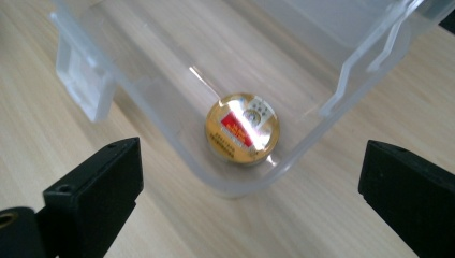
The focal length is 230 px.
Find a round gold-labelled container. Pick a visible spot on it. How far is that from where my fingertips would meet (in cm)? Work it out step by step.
Where the fingertips would meet: pixel (245, 142), depth ≈ 11.2 cm
Round gold-labelled container: pixel (241, 125), depth ≈ 21.4 cm
Forward = object depth - fingertip depth = 21.4 - 11.2 = 10.2 cm
Right of the fingertips ≈ 0.5 cm
Down from the fingertips ≈ -1.0 cm
Straight-line distance = sqrt(forward^2 + right^2 + down^2) = sqrt(10.2^2 + 0.5^2 + (-1.0)^2) = 10.3 cm
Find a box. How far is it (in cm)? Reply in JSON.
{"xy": [302, 53], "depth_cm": 28.5}
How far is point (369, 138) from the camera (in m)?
0.246
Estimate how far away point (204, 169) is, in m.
0.229
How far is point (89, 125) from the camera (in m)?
0.243
